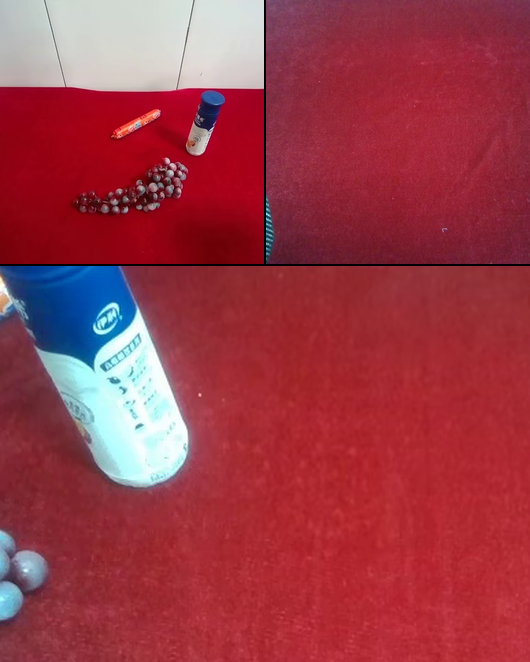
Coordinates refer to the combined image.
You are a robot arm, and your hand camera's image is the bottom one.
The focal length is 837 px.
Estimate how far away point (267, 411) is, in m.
0.48
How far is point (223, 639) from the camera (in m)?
0.40
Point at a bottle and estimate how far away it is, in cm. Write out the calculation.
Location: (97, 354)
Edge pixels: (35, 348), (133, 296)
Apparent size = sqrt((133 - 35)**2 + (348 - 296)**2) = 111 px
True size ~ 4.9 cm
Distance = focal length * true size / apparent size = 837 * 4.9 / 111 = 36.9 cm
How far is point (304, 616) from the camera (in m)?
0.41
